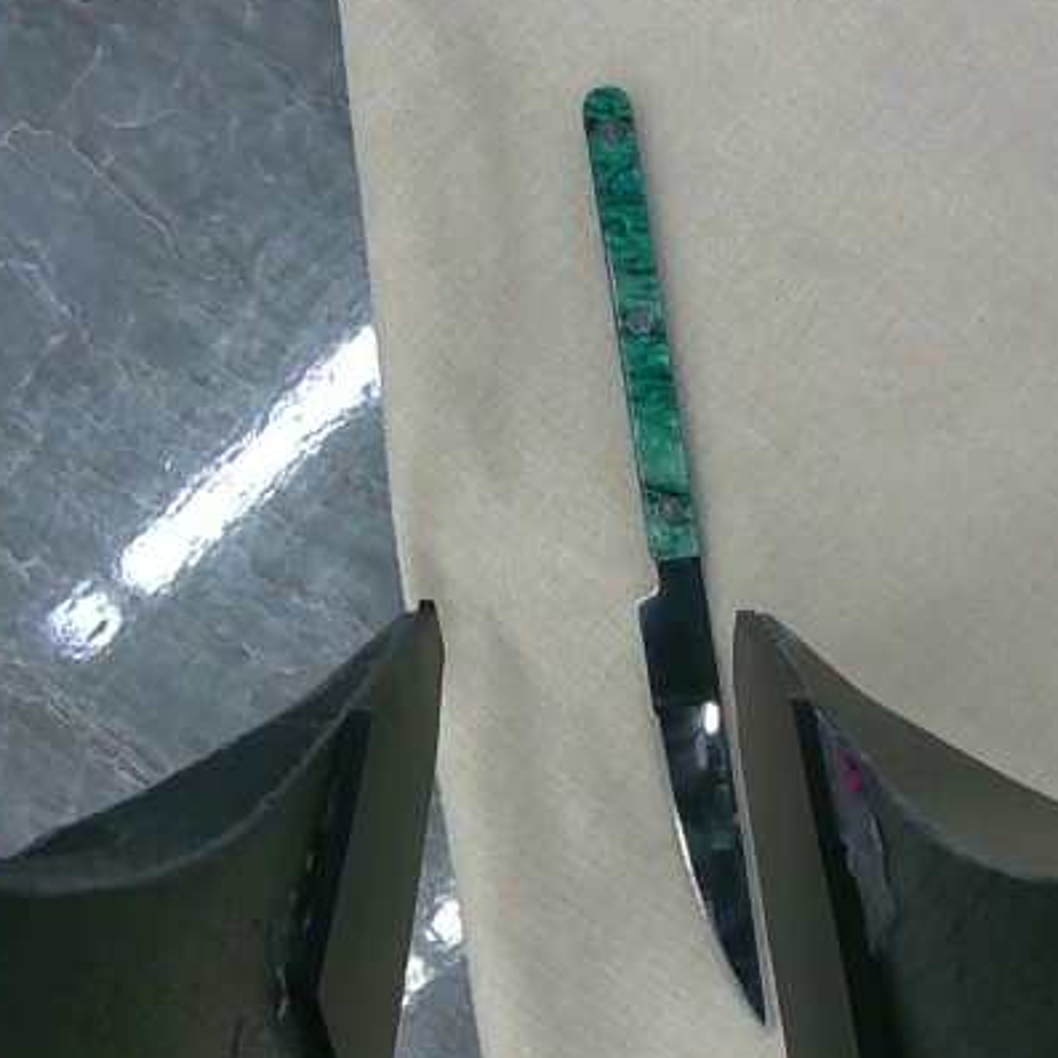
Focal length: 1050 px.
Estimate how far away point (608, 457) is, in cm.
26.1
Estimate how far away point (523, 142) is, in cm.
26.1
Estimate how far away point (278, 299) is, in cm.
26.4
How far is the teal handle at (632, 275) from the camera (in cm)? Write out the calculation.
Actual span: about 11.6 cm
Edges: (604, 90), (676, 559)
Span in pixels = sqrt((676 - 604)^2 + (559 - 90)^2) = 474 px
Distance from the camera = focal length * actual span / span in pixels = 1050 * 11.6 / 474 = 25.7 cm
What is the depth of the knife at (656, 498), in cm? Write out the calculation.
Actual span: about 21.9 cm
Edges: (595, 88), (726, 961)
Span in pixels = sqrt((726 - 595)^2 + (961 - 88)^2) = 883 px
Distance from the camera = focal length * actual span / span in pixels = 1050 * 21.9 / 883 = 26.0 cm
